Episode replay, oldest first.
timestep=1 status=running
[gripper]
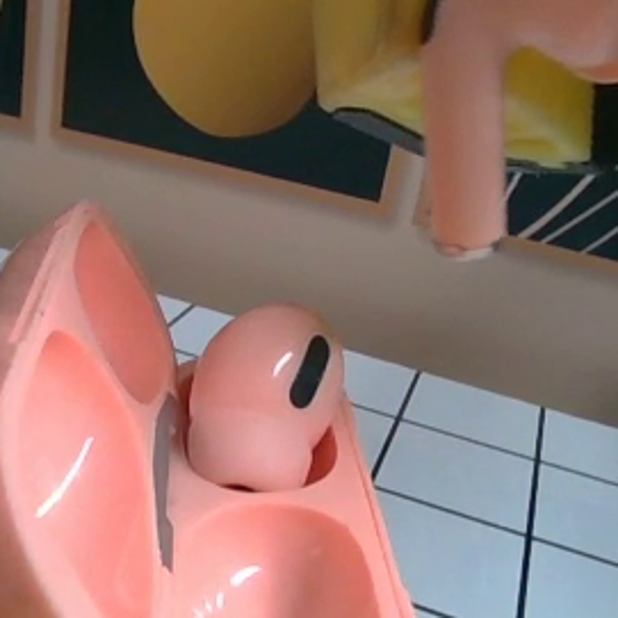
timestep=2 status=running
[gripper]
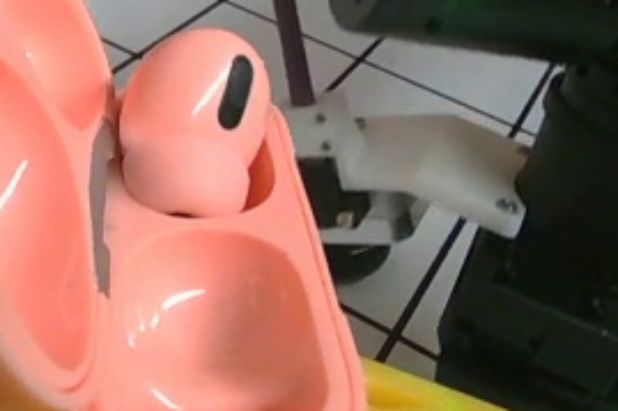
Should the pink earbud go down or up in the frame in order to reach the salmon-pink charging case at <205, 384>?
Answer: down
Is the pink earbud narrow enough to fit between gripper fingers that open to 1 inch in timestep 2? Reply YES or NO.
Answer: YES
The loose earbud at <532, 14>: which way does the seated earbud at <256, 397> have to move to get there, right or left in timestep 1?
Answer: right
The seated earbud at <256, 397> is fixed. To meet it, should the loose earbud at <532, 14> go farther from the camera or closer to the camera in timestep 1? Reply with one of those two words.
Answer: farther
